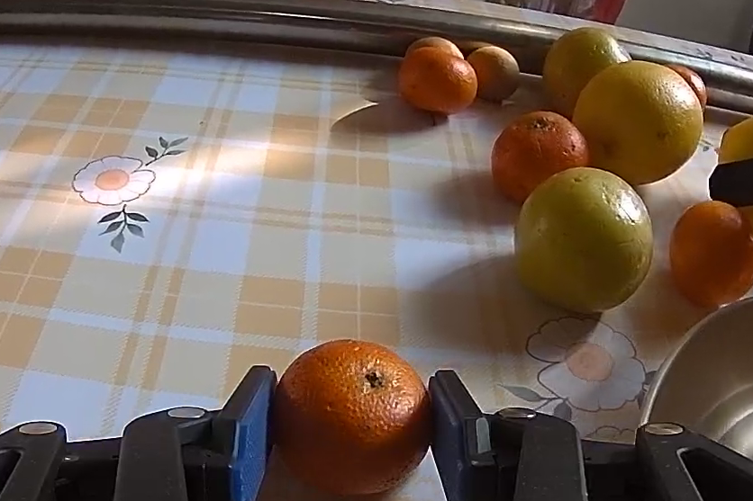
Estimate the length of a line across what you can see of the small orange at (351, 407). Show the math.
Actual span ≈ 3.4 cm
Endpoints: (351, 339), (351, 496)
Span in pixels = 496 − 339 = 157 px
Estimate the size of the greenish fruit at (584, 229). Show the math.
Actual span ≈ 4.6 cm
Endpoints: (584, 167), (584, 313)
Span in pixels = 313 − 167 = 146 px
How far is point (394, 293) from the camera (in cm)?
21.3
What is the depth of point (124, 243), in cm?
21.5
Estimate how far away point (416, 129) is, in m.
0.297
